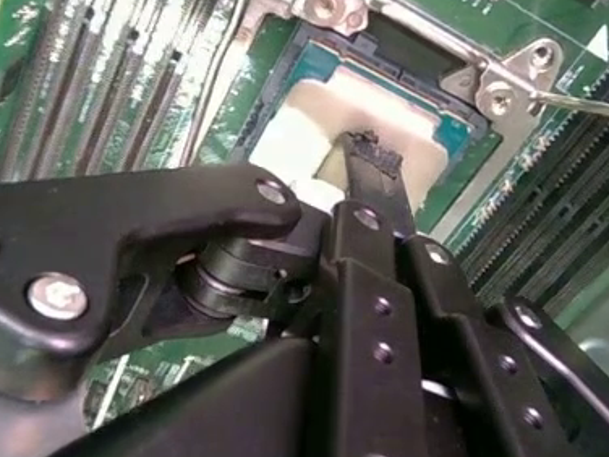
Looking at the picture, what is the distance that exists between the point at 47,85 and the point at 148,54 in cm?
2.5

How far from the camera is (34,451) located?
0.07m

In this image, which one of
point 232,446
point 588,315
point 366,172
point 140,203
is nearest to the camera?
point 232,446

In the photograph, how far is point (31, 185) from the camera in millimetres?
85

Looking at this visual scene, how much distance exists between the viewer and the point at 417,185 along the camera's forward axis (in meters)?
0.16

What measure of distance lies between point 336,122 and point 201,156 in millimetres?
36

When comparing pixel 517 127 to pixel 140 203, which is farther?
pixel 517 127

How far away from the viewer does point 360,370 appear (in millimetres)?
78

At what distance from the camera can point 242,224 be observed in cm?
10.7

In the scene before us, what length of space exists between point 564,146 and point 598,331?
0.06 m

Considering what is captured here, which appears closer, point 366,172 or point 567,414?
point 567,414

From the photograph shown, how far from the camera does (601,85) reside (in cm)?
15.1

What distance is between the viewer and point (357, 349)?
3.19 inches

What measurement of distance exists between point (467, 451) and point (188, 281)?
5.4 centimetres

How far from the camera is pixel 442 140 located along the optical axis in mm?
154

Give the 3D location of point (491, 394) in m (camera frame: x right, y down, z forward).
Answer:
(0.026, 0.023, 0.088)

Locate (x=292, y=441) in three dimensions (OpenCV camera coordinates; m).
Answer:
(-0.001, 0.024, 0.072)

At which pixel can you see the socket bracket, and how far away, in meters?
(506,91), 0.144 meters
